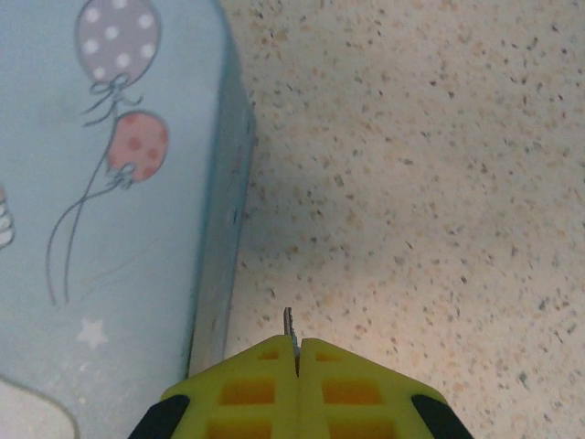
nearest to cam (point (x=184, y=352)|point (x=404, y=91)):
point (x=184, y=352)
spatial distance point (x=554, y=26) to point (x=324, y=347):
152 mm
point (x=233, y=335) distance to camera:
145 mm
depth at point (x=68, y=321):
65 mm
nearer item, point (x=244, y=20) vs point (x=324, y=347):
point (x=324, y=347)
